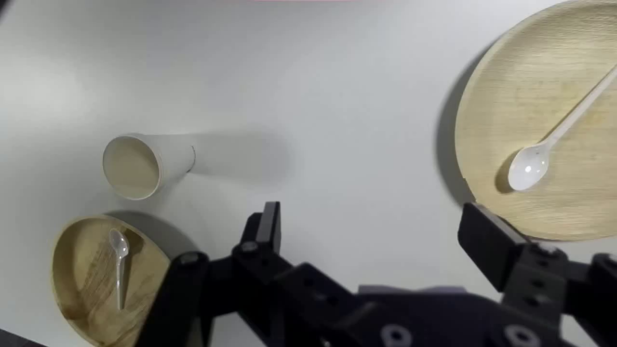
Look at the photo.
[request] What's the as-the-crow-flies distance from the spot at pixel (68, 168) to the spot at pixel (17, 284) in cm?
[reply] About 28.2 cm.
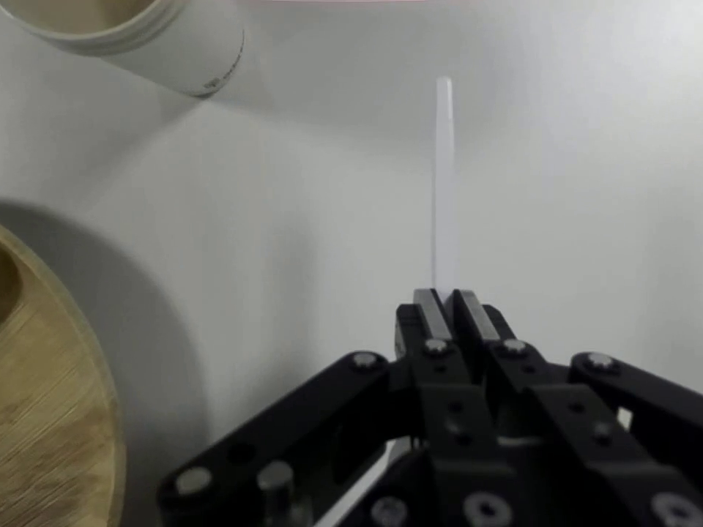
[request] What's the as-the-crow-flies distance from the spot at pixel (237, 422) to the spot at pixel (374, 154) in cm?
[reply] About 15.8 cm.
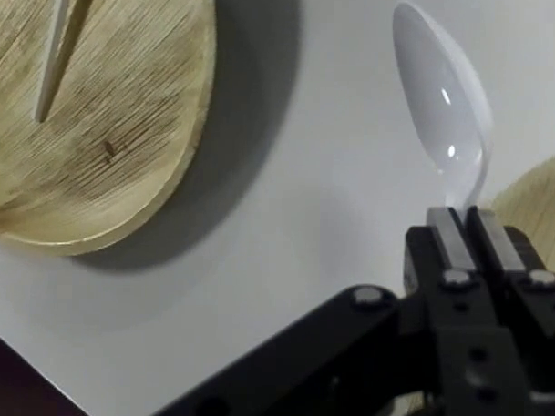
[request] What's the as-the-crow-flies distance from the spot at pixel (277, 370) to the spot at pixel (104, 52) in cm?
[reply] About 31.1 cm.
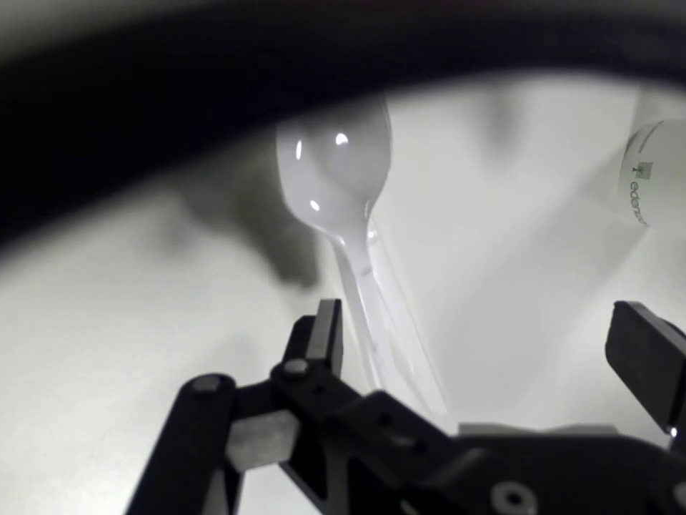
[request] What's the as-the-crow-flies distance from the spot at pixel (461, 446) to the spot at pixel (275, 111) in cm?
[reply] About 11.4 cm.
